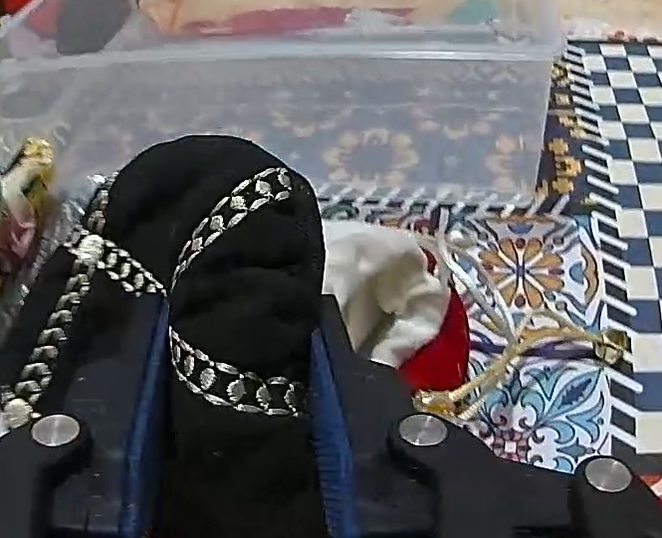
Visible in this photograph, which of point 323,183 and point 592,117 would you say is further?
point 592,117

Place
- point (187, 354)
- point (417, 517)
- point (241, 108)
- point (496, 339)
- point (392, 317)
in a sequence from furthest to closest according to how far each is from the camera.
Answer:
point (241, 108) → point (496, 339) → point (392, 317) → point (187, 354) → point (417, 517)

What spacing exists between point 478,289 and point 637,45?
0.202 meters

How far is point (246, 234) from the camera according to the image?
11.2cm

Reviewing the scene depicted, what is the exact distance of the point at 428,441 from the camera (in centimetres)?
8.2

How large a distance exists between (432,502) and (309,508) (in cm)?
3.9

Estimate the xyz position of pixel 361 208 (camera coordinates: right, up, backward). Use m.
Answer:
(0.013, 0.025, -0.252)

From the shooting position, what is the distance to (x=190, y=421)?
102 millimetres

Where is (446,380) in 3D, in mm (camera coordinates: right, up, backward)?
(35, -34, -181)

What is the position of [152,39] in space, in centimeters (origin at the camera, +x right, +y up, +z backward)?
(-11.7, 15.2, -37.6)

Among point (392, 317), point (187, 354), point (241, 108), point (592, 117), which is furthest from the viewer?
point (592, 117)

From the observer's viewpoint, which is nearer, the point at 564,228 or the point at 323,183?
the point at 564,228

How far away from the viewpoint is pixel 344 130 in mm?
228

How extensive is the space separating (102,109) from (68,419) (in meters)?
0.193

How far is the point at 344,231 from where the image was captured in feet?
0.555

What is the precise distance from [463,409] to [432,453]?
0.111 metres

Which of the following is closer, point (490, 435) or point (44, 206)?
point (490, 435)

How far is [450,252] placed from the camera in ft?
0.759

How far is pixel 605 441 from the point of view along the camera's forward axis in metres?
0.173

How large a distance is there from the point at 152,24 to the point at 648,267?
12.92 inches

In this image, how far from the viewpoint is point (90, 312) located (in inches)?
5.43

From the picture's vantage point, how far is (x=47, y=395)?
0.448ft

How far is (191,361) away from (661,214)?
0.205 metres
